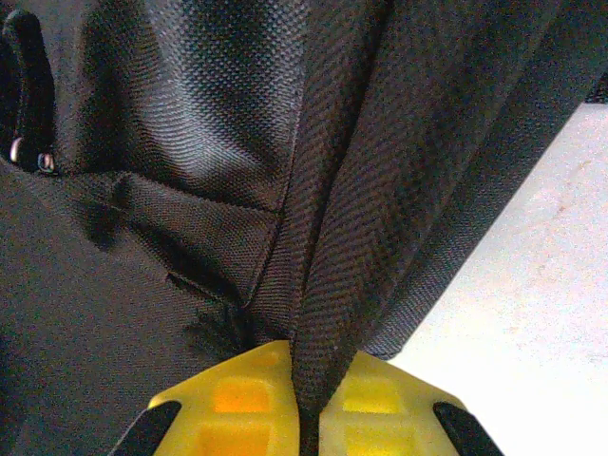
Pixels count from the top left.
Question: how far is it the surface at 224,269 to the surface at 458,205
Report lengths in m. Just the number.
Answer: 0.080

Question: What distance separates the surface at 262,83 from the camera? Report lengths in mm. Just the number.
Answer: 104

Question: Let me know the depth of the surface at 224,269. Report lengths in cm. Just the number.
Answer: 13.3

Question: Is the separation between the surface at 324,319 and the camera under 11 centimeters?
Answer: yep

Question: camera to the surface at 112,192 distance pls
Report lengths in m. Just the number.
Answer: 0.140

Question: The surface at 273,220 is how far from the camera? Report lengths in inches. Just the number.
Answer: 4.6

